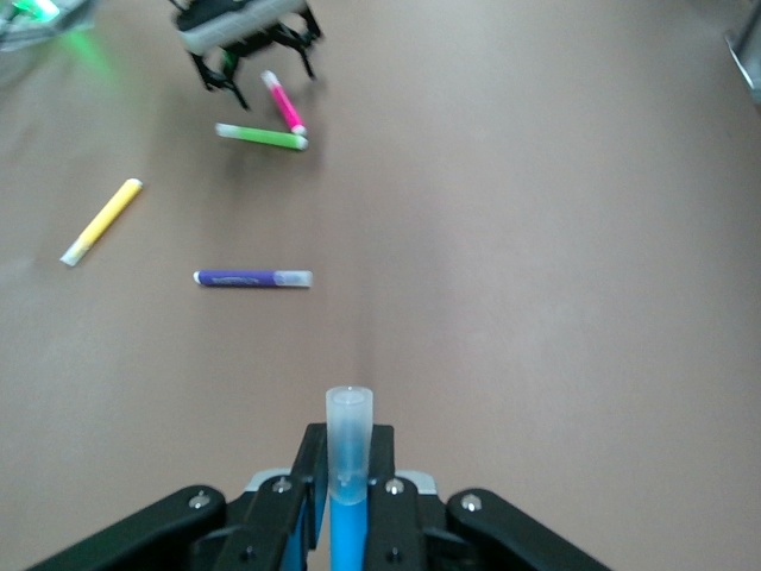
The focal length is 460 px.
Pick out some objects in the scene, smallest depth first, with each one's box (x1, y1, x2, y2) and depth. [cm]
- purple marker: [194, 270, 313, 288], 46.6 cm
- green marker: [215, 124, 308, 150], 54.6 cm
- pink marker: [262, 70, 307, 136], 55.8 cm
- yellow marker: [61, 178, 143, 266], 58.3 cm

